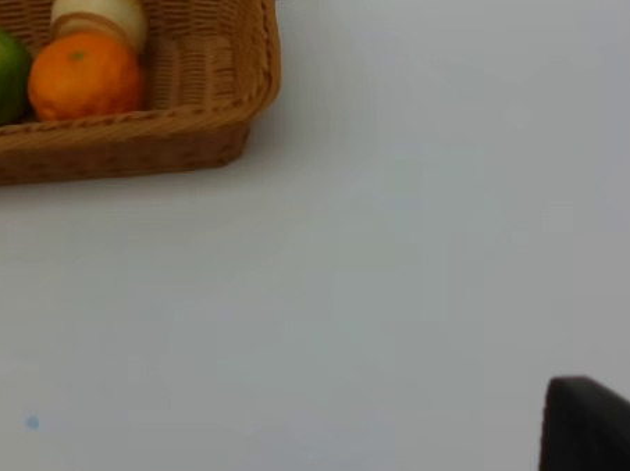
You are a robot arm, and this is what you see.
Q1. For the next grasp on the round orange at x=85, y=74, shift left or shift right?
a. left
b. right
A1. a. left

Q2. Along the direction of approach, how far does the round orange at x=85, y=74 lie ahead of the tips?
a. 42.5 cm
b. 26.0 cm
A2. a. 42.5 cm

